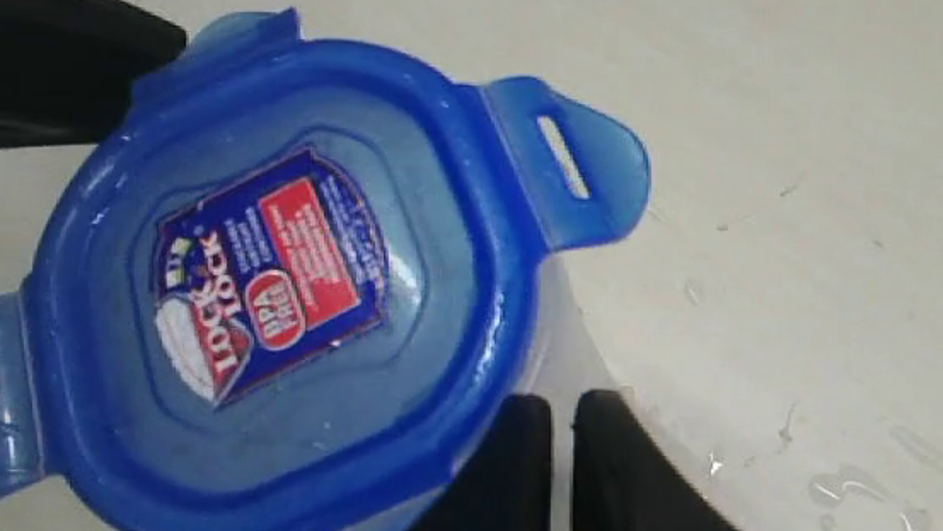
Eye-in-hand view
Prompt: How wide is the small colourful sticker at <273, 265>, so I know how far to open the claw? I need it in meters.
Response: About 0.039 meters

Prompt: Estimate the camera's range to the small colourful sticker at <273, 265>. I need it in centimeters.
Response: About 13.2 centimeters

